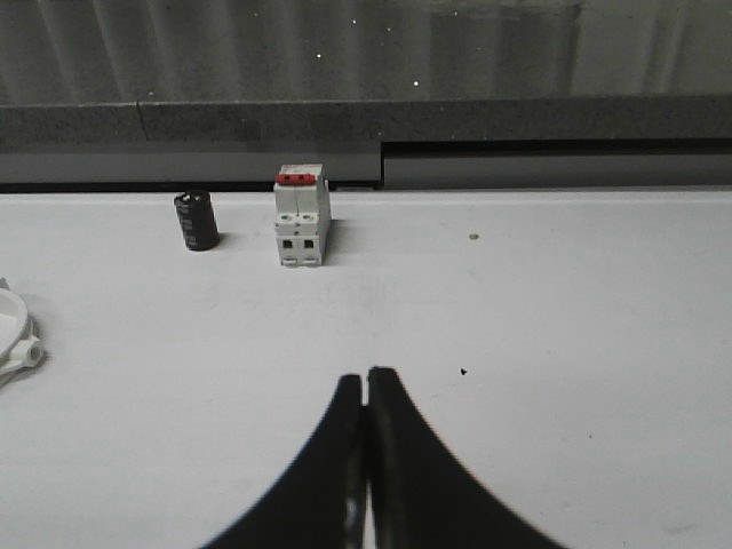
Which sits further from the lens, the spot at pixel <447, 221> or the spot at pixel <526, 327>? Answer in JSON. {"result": "spot at pixel <447, 221>"}
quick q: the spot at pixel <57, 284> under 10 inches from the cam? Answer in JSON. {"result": false}
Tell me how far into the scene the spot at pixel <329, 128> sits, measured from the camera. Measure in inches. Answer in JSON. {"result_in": 20.7}
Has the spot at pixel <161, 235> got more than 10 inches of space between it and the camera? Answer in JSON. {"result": true}
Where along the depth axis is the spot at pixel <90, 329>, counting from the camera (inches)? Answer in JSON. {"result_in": 16.2}
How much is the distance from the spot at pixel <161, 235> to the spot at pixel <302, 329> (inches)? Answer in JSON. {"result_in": 7.8}
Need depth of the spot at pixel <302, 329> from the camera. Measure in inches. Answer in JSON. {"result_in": 15.9}
